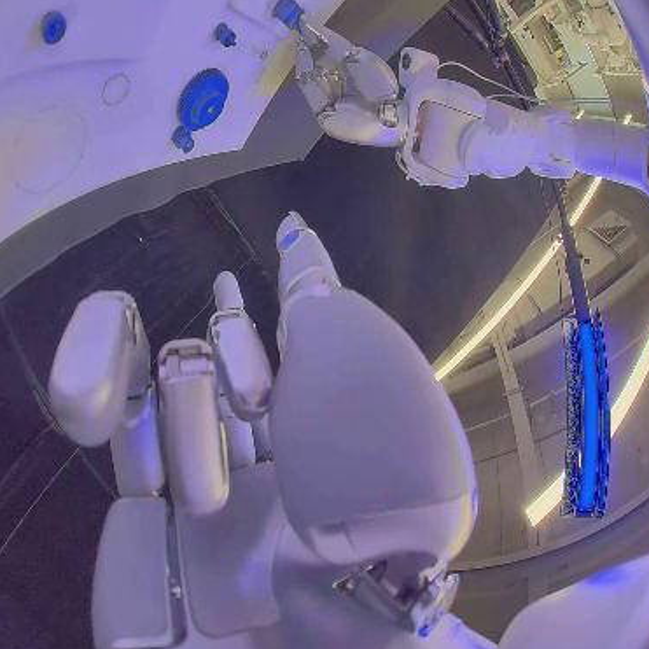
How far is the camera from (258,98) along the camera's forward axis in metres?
0.27

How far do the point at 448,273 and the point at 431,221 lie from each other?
0.23 m

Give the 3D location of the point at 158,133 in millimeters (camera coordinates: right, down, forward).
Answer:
(-166, -159, 172)

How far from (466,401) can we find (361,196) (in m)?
2.58

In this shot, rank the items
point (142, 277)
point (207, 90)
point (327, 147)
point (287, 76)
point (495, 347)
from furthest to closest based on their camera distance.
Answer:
1. point (495, 347)
2. point (327, 147)
3. point (142, 277)
4. point (287, 76)
5. point (207, 90)

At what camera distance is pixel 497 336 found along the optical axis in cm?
238.4

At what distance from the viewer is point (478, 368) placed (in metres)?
2.63

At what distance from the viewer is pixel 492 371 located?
2.46 m

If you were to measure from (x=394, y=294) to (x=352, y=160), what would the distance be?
0.51 m

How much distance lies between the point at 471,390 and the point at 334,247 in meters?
2.56

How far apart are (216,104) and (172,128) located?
5.2 centimetres

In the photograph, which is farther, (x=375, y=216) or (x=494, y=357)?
(x=494, y=357)

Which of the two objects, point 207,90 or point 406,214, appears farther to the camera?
point 406,214

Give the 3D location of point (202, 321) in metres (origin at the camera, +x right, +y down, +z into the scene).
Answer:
(-0.407, -0.008, 0.717)

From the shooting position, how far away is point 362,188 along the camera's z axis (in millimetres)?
837

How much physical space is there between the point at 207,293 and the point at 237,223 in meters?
0.30

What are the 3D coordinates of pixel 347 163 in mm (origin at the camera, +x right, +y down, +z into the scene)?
(93, -472, 793)

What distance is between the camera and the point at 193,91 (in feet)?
0.52

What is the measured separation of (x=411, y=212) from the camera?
34.21 inches

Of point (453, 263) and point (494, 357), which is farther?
point (494, 357)

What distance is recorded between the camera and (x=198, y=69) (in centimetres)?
15.1

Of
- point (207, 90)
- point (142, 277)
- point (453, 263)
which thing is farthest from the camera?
point (453, 263)

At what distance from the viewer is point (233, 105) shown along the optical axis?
0.24 meters
